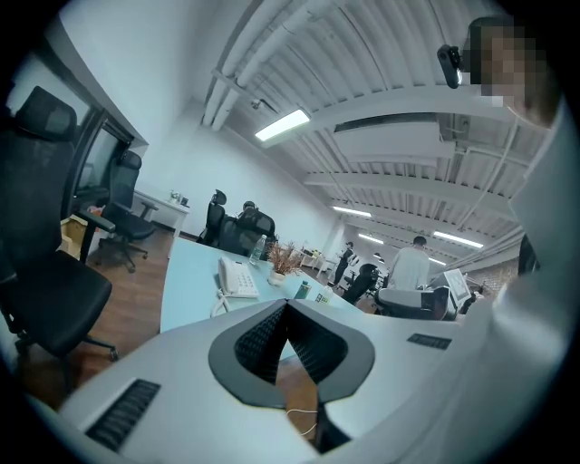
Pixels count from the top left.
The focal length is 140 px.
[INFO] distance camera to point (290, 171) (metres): 3.85
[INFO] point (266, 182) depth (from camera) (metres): 3.47
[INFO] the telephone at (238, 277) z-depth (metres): 0.58
